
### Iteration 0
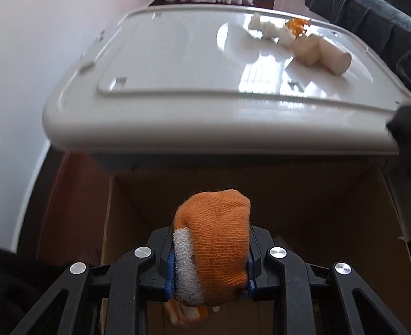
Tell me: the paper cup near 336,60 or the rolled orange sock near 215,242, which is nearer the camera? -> rolled orange sock
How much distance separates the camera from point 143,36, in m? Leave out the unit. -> 0.327

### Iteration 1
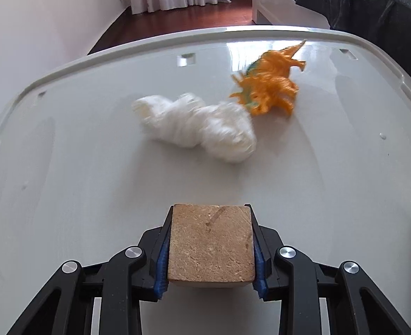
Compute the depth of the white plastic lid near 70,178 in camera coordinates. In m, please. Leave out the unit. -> 0.157
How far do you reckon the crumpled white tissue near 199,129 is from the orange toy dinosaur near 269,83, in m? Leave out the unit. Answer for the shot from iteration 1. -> 0.067
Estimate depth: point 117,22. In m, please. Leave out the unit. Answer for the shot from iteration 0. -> 0.367
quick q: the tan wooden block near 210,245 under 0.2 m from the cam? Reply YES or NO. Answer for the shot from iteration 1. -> YES
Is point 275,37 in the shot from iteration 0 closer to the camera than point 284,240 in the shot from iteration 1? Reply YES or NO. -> NO
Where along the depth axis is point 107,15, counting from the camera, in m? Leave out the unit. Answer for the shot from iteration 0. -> 0.739
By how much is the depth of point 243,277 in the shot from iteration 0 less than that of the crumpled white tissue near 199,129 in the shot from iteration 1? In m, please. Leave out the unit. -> 0.073
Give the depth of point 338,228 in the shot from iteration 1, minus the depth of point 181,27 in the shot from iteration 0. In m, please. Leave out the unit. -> -0.235
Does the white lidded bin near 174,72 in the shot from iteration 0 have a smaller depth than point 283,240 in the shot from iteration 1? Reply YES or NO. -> NO
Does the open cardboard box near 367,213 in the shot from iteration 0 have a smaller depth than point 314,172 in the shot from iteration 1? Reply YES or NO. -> NO
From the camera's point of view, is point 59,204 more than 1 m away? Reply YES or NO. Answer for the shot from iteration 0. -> NO
